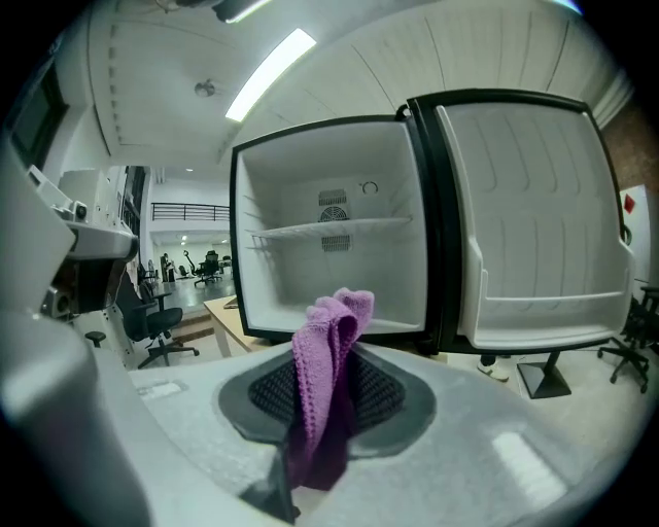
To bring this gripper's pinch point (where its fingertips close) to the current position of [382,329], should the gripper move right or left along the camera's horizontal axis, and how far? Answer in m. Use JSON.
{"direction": "right", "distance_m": 0.110}

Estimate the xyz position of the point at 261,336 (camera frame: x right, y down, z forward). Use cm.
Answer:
(-15.7, 16.1, 31.3)

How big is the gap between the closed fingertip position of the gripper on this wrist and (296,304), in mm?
381

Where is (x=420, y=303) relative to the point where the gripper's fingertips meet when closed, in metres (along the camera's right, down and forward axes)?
(0.175, 0.020, 0.158)

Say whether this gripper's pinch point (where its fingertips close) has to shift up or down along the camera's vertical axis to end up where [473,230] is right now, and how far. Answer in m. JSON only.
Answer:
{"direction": "up", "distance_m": 0.099}

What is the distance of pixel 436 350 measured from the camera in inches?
8.74

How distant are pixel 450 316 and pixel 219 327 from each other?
96.1 cm

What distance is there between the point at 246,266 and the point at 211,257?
14.809 ft

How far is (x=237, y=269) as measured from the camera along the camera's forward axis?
309 millimetres

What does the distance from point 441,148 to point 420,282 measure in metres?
0.229

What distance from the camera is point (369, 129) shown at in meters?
0.253

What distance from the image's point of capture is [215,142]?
1.732m

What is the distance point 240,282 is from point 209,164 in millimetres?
3406

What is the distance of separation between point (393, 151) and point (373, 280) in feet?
1.157

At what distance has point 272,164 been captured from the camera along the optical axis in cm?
34.8

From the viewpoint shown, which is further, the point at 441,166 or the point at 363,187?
the point at 363,187

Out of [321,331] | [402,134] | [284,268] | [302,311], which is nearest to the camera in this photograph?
[321,331]

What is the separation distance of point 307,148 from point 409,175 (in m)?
0.233

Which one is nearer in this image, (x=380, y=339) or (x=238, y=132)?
(x=380, y=339)

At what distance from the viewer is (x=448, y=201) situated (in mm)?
185

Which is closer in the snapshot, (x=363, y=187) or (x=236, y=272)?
(x=236, y=272)

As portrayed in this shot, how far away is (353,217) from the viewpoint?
0.462 meters

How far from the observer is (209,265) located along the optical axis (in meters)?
3.602

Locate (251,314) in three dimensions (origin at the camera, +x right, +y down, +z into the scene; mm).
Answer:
(-182, 116, 326)

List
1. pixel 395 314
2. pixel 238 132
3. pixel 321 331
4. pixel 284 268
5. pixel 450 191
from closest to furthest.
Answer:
pixel 321 331 < pixel 450 191 < pixel 395 314 < pixel 284 268 < pixel 238 132

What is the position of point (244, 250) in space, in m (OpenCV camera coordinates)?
(-0.192, -0.030, 0.319)

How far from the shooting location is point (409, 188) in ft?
0.893
